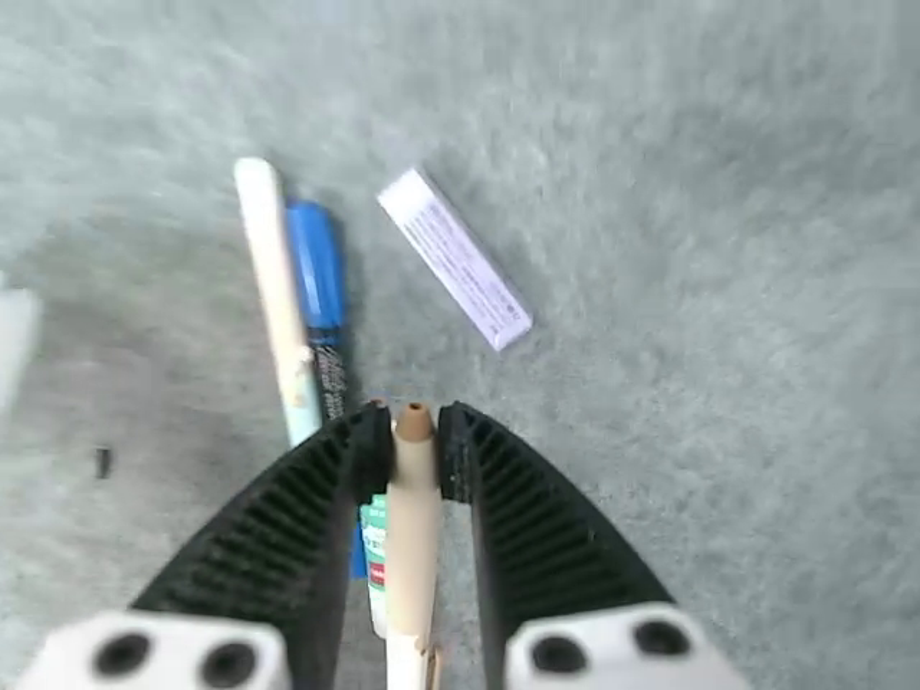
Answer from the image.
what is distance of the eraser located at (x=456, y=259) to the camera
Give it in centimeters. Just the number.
19.6
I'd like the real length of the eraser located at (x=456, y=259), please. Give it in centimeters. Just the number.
6.1
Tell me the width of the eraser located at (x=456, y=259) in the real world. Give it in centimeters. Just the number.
1.5
